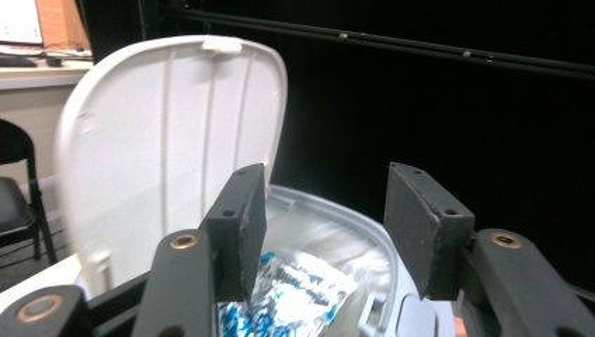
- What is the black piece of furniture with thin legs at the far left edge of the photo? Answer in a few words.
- A chair
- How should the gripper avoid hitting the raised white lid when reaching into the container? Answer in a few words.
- Come straight down, clear of the lid
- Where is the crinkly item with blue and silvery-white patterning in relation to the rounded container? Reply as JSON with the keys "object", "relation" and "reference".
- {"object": "blue and silvery-white crinkly item", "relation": "in", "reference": "rounded container"}
- the surface at column 112, row 186 vs the surface at column 264, row 97, which is further away
- The surface at column 264, row 97.
- Estimate the camera's range to the spot @ column 295, row 295.
- ~25.8 cm.
- The surface at column 249, row 143 or the surface at column 25, row 228: which one is nearer the camera?
- The surface at column 249, row 143.
- What distance is the surface at column 146, row 16 from the camera at?
- ~129.7 cm.
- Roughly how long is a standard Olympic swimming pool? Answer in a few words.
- 50 metres
